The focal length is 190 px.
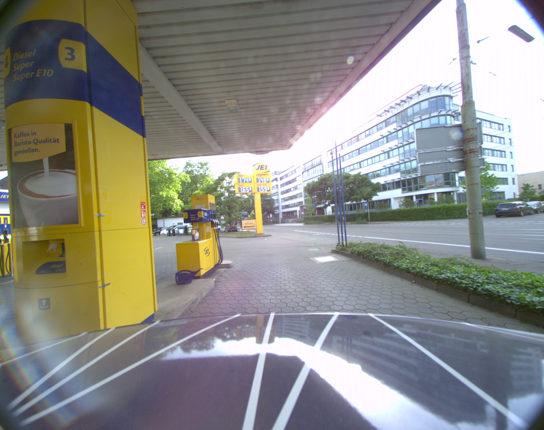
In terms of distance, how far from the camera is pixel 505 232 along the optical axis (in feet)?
38.6

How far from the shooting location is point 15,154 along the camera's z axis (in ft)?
5.71

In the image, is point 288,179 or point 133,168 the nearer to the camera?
point 133,168

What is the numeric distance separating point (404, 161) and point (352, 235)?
27.5 metres

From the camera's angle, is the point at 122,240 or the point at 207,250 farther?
the point at 207,250

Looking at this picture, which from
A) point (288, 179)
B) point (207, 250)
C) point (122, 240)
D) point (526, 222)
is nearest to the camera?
point (122, 240)

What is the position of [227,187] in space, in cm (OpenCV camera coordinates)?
(-631, -408, 2652)

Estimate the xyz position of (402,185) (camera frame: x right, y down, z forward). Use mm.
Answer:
(23830, -5744, 35304)

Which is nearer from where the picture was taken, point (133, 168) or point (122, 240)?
point (122, 240)

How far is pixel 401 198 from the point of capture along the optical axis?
3624cm

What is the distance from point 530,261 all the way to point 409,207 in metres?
28.9

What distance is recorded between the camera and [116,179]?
7.55 ft

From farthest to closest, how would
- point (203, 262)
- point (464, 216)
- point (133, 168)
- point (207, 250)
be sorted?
point (464, 216), point (207, 250), point (203, 262), point (133, 168)

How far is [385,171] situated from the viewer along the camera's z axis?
126 ft

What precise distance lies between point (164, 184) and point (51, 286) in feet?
127

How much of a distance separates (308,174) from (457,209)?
4121cm

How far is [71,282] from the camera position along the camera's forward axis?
1783 millimetres

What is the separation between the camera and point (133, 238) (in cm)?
248

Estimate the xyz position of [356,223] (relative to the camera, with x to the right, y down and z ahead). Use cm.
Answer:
(1347, 98, 3071)

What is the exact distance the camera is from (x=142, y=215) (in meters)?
2.68

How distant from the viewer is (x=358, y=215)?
3486cm

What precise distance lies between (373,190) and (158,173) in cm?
3981

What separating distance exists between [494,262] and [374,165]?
127 ft
